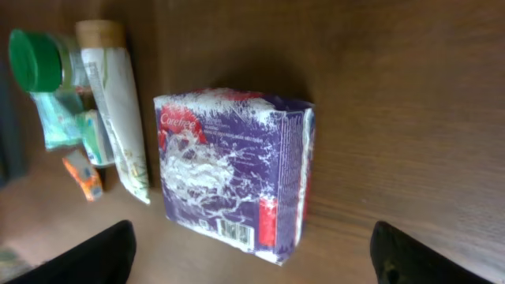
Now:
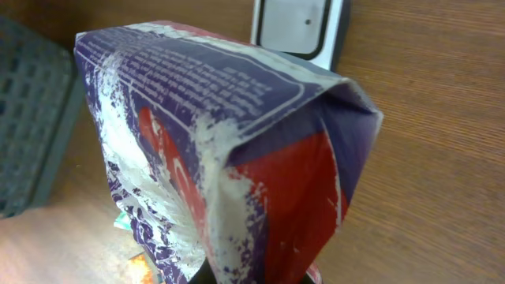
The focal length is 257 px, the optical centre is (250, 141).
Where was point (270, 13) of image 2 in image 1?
out of view
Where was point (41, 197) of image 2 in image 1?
[16, 167]
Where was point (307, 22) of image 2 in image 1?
out of view
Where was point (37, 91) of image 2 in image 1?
out of view
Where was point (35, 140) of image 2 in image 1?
out of view
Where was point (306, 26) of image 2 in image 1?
out of view
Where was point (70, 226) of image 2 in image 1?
[45, 179]
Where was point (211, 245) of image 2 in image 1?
moved
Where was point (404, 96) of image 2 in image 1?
out of view
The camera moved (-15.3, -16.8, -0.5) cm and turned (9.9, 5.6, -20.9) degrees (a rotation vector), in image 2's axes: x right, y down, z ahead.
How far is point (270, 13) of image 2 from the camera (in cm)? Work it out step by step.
Same point in image 1: out of view, so can't triangulate
Estimated depth ≈ 25.6 cm
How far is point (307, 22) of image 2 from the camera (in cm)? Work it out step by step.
Same point in image 1: out of view, so can't triangulate
Estimated depth ≈ 23.9 cm
